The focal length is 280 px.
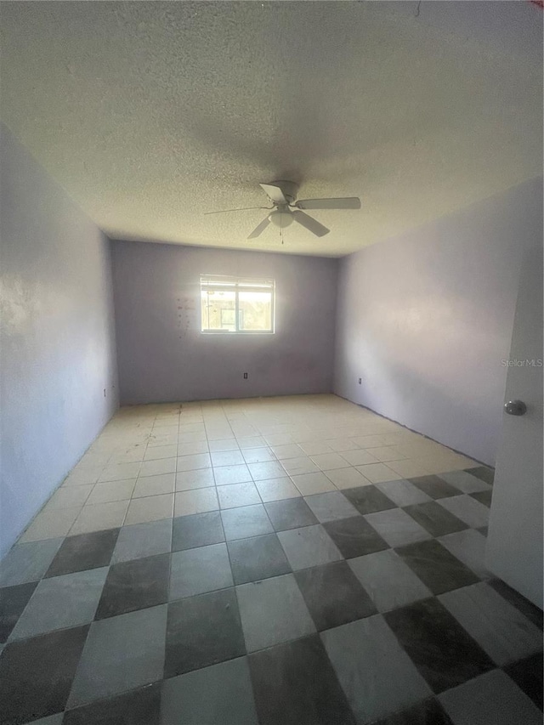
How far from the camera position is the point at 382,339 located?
411cm

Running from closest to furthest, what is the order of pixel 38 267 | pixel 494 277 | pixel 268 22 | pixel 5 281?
1. pixel 268 22
2. pixel 5 281
3. pixel 38 267
4. pixel 494 277

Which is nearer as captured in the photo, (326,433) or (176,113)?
(176,113)

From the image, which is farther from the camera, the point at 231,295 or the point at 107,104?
the point at 231,295

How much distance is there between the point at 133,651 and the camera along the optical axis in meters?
1.12

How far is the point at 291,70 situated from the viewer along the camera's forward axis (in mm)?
1316

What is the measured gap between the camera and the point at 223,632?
3.92 feet

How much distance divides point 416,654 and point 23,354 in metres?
2.66

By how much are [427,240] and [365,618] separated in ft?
11.7

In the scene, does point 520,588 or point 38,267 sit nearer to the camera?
point 520,588

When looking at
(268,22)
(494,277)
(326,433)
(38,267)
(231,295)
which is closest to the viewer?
(268,22)

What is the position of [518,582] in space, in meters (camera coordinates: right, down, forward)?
(1.22, 1.09, 1.36)

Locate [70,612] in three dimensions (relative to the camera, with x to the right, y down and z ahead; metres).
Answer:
(-0.93, 1.15, 1.27)

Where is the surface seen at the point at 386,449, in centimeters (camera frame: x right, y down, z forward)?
(125, 95, 300)

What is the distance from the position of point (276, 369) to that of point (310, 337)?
34.9 inches

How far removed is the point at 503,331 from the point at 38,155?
13.2 ft

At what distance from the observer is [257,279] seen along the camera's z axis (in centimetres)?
483

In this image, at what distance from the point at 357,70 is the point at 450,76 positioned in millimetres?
458

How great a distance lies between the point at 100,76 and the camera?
4.48 ft

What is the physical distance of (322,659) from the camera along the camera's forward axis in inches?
43.4

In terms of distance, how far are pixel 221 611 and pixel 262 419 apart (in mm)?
2679

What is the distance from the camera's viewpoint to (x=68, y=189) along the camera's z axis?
8.25 feet

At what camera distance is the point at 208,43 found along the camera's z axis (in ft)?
3.92
